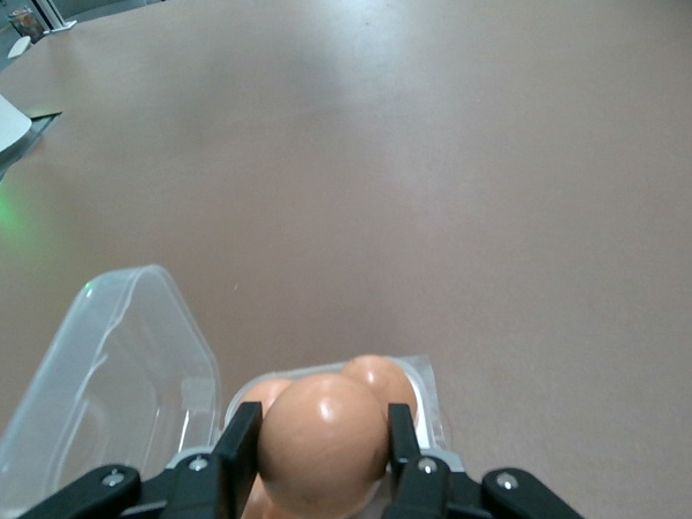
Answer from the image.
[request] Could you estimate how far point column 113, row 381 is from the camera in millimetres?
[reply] around 202 millimetres
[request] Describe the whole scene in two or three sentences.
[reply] A black two-fingered gripper is positioned around a brown egg at the bottom of the view, with more eggs behind it in a clear plastic container. An empty-looking translucent container part stands open to the left. The rest of the view is mostly a plain brownish surface, with a few partly visible objects at the upper left.
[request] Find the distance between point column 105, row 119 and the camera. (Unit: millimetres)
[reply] around 645 millimetres
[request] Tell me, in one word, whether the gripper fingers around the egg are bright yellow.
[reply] Black
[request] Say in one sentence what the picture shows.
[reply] The picture shows a black gripper around a brown egg, above a clear plastic container holding more eggs on a plain brownish surface.
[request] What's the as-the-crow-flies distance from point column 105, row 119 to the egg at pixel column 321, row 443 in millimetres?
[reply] around 673 millimetres
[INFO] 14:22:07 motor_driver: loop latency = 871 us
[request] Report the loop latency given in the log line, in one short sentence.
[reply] The loop latency is 871 us.
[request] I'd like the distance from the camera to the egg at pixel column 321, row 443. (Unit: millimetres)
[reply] around 120 millimetres
